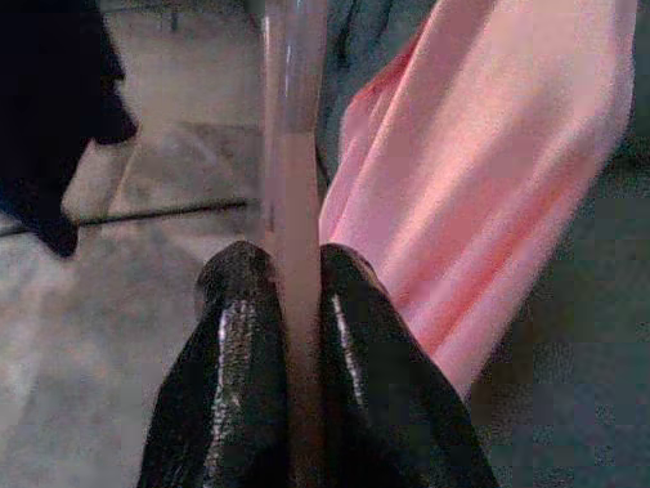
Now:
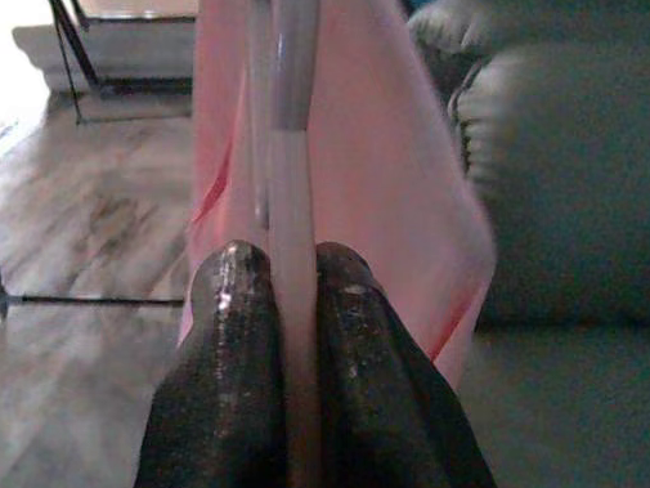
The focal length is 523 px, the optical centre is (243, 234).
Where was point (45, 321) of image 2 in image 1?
[1, 255]
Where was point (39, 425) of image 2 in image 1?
[37, 361]
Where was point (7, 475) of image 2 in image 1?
[22, 415]
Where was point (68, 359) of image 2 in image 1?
[43, 291]
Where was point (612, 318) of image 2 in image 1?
[631, 159]
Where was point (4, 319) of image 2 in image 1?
out of view
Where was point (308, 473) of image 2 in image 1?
on the gripper
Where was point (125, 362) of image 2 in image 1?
[107, 282]
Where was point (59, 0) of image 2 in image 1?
out of view
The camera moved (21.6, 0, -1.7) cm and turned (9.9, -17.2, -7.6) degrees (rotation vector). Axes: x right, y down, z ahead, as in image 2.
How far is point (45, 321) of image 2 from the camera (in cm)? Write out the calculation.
In image 1: (1, 255)
Lens distortion: small
With the camera's turn undone = (1, 255) rotated by (-9.9, 17.2, 7.6) degrees = (164, 321)
Parallax in x = 164 - 45 = 119 px
Pixels from centre = 164 - 243 = -79 px
Depth = (focal length * move right - pixels from centre * move ahead) / parallax = (523 * 21.6 - (-79) * (-1.7)) / 119 = (11296.8 - 134.3) / 119 = 11162.5 / 119 = 93.8 cm
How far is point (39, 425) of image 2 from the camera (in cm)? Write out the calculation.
In image 1: (37, 361)
Lens distortion: small
With the camera's turn undone = (37, 361) rotated by (-9.9, 17.2, 7.6) degrees = (177, 430)
Parallax in x = 177 - 39 = 138 px
Pixels from centre = 177 - 243 = -66 px
Depth = (focal length * move right - pixels from centre * move ahead) / parallax = (523 * 21.6 - (-66) * (-1.7)) / 138 = (11296.8 - 112.2) / 138 = 11184.6 / 138 = 81.0 cm
